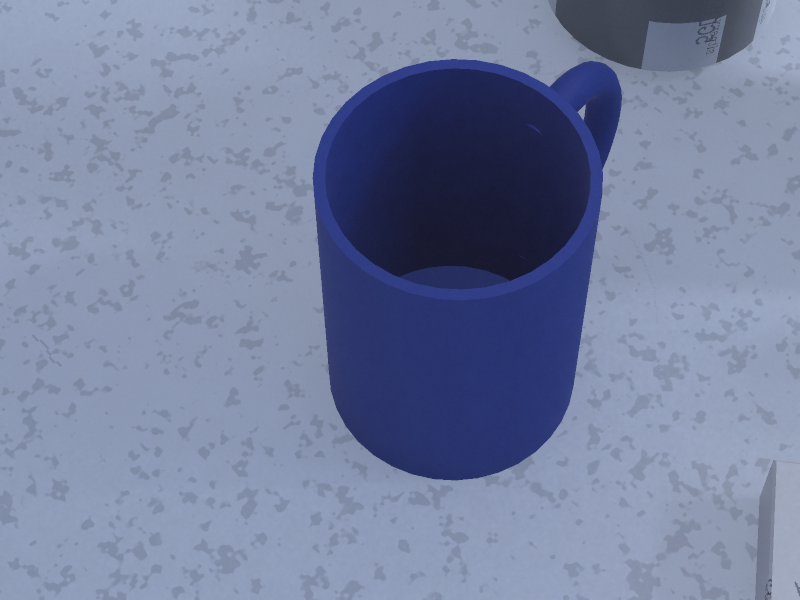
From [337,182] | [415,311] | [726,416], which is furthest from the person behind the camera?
[726,416]

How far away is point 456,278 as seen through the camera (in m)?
0.573

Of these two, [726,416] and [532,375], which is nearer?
[532,375]

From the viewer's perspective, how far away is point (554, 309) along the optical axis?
18.87 inches

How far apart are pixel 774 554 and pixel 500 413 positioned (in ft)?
0.265

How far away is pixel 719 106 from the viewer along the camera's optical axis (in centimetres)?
60.9

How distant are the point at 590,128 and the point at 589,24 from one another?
7.3 cm

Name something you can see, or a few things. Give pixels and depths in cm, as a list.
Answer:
- mug (460, 219): 55.3 cm

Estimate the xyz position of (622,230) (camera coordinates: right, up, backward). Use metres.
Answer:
(0.068, 0.021, -0.586)

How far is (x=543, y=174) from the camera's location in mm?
515

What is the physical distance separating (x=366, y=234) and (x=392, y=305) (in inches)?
3.00

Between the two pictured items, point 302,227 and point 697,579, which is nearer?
point 697,579

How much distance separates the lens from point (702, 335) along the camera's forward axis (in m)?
0.567

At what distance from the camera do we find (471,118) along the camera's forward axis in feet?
1.673

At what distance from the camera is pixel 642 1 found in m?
0.581

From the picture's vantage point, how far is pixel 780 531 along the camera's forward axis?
0.507 meters

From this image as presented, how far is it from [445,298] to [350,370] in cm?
6.7

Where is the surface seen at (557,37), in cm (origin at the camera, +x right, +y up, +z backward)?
(5.1, 8.5, -62.4)
